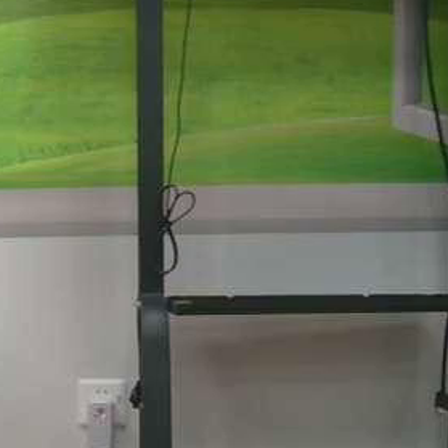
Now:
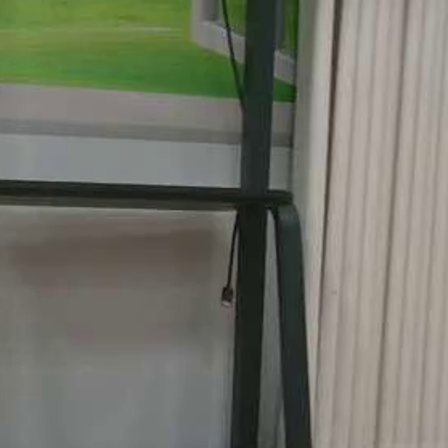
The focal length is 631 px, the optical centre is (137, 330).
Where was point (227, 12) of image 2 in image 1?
[434, 93]
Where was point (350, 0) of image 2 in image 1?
out of view
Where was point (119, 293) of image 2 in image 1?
[317, 391]
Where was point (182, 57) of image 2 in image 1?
[383, 144]
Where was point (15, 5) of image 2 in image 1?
[211, 110]
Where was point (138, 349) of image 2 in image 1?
out of view
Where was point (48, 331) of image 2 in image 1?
[243, 431]
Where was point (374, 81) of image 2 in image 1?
out of view
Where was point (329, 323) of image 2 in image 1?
out of view
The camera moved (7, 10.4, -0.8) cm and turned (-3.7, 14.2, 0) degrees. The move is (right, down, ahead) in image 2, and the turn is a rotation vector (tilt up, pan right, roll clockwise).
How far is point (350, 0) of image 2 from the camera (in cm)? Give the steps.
In image 1: out of view, so can't triangulate
Depth by eye ~ 105.4 cm
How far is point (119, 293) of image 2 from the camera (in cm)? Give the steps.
In image 1: (317, 391)
Lens distortion: small
With the camera's turn undone = (317, 391) rotated by (3.7, -14.2, 0) degrees = (156, 348)
Disparity in y = 348 - 293 = 55 px
Pixels from centre = 348 - 330 = 18 px
Depth = (focal length * move down - pixels from centre * move ahead) / disparity = (631 * 10.4 - 18 * (-0.8)) / 55 = (6562.4 - (-14.4)) / 55 = 6576.8 / 55 = 119.6 cm
